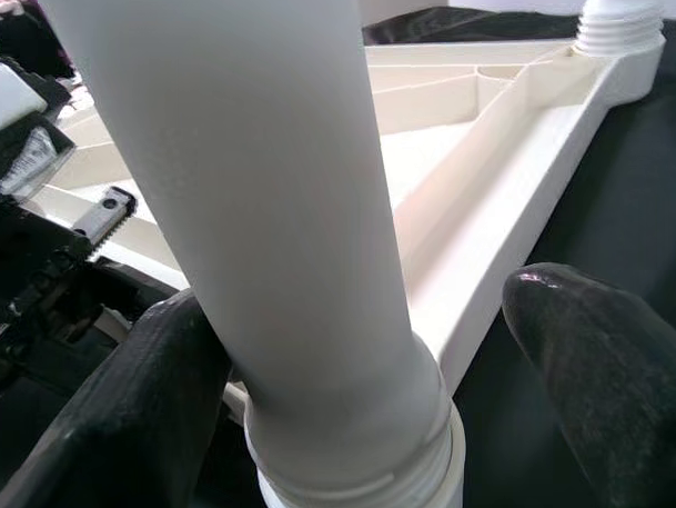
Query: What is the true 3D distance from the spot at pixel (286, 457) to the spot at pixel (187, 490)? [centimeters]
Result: Around 1.9 cm, point to point.
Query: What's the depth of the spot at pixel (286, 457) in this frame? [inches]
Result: The camera is 3.3 in from the spot at pixel (286, 457).
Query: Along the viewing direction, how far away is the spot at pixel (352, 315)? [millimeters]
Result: Maybe 69 mm.
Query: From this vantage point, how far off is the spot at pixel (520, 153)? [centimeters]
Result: It's about 27.7 cm away.
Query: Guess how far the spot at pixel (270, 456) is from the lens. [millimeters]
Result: It's roughly 86 mm from the lens.
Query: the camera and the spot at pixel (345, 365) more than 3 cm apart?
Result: Yep.
